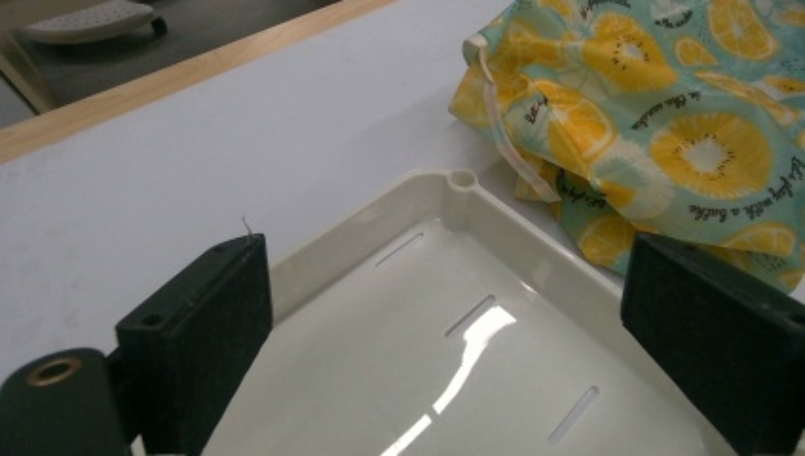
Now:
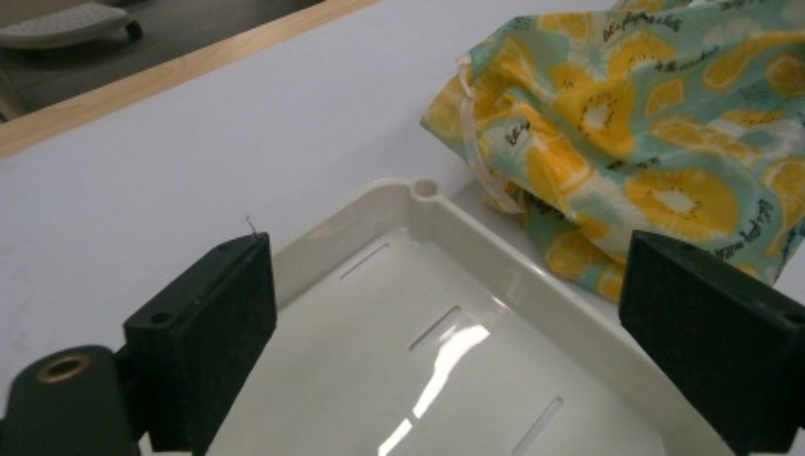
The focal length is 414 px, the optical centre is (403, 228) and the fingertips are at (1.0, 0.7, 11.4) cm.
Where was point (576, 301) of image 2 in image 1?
[613, 287]
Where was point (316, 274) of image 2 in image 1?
[353, 261]
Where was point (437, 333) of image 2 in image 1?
[469, 323]
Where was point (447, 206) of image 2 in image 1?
[483, 195]
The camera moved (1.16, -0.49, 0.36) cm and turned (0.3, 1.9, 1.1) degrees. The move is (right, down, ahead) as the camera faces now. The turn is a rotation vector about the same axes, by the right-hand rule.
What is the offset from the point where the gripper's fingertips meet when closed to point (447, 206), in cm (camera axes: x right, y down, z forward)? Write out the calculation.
Same point in image 1: (483, 195)
Lens distortion: small
With the camera's turn undone = (483, 195) rotated by (-0.3, -1.9, -1.1) degrees = (468, 196)
Parallax in x = 468 - 447 = 21 px
Pixels from centre = 468 - 403 = 65 px
Depth = (focal length * move right - pixels from centre * move ahead) / parallax = (414 * 1.16 - 65 * 0.36) / 21 = (480.24 - 23.4) / 21 = 456.84 / 21 = 21.8 cm
Right of the camera = (x - centre x) * depth / focal length = (447 - 403) * 21.8 / 414 = 2.3 cm
Down from the camera = (y - centre y) * depth / focal length = (206 - 228) * 21.8 / 414 = -1.2 cm
Offset = (right, down, depth) - fingertips = (2.3, -1.2, 21.8) - (1.0, 0.7, 11.4) = (1.3, -1.9, 10.4) cm
Is that point where the fingertips would close? no
